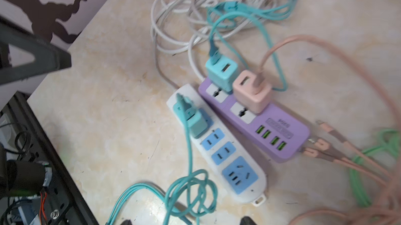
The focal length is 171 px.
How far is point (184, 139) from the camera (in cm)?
29.0
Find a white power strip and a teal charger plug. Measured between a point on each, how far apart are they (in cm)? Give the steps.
White power strip: at (239, 194), depth ≈ 21.3 cm
Teal charger plug: at (194, 118), depth ≈ 21.2 cm
Offset across the image ≈ 10.5 cm
Depth offset = 21.3 - 21.2 = 0.1 cm
Total distance = √(offset across the image² + depth offset²) = √(10.5² + 0.1²) = 10.5 cm
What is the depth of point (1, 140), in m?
0.452
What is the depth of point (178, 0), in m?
0.360
